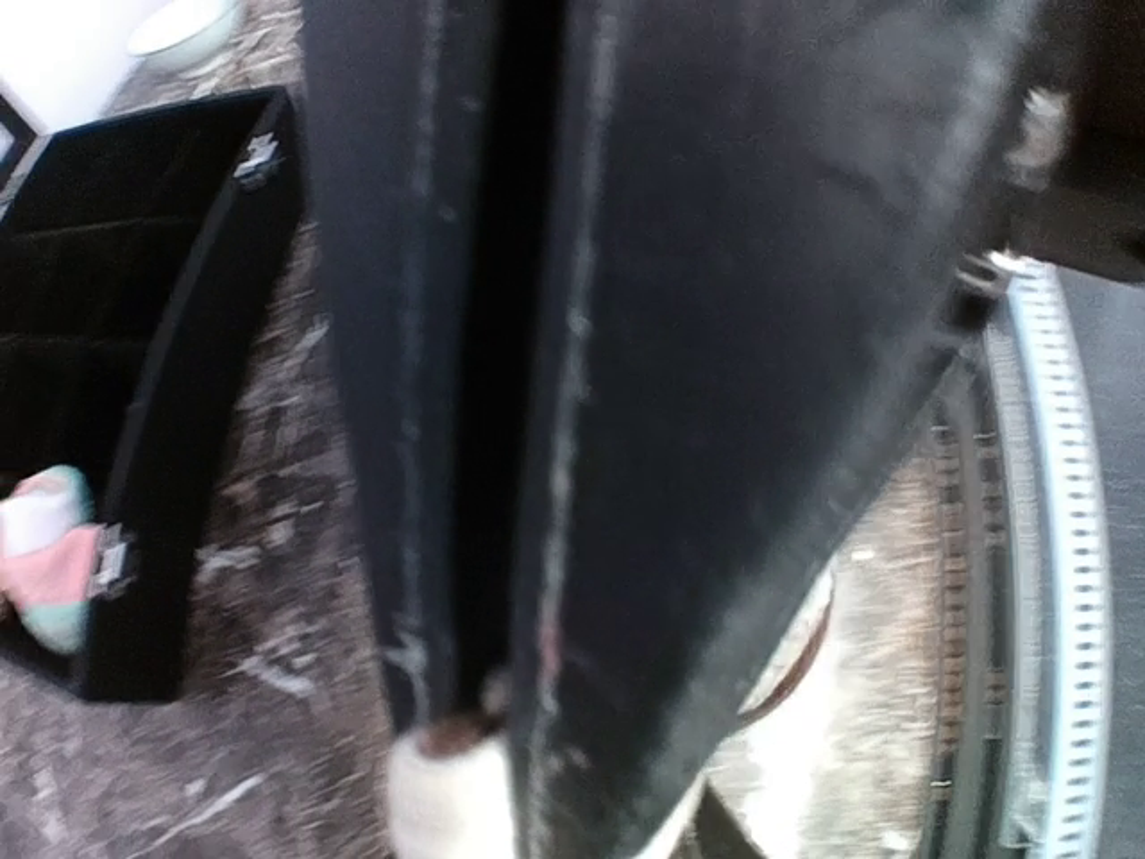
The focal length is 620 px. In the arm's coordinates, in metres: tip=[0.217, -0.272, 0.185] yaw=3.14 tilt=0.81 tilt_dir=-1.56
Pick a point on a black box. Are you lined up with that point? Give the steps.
Black box: pixel (149, 222)
Where the gripper would land if lowered vertically: (577, 705)
Error right in the picture ~ -0.258 m
Error up in the picture ~ 0.258 m
Picture right, in the arm's axes = (cos(yaw), sin(yaw)) = (cos(3.14), sin(3.14)) = (-1.000, 0.002)
Picture up, in the arm's axes = (-sin(yaw), cos(yaw)) = (-0.002, -1.000)
Move = error right * picture right + error up * picture up = -0.258 * (-1.000, 0.002) + 0.258 * (-0.002, -1.000) = (0.257, -0.259) m
Goal = tip + move = (0.217, -0.272) + (0.257, -0.259) = (0.474, -0.531) m
Length of the move = sqrt(0.257**2 + (-0.259)**2) = 0.365 m
Lined up (within 0.02 m)? 0.365 >= 0.02, so no
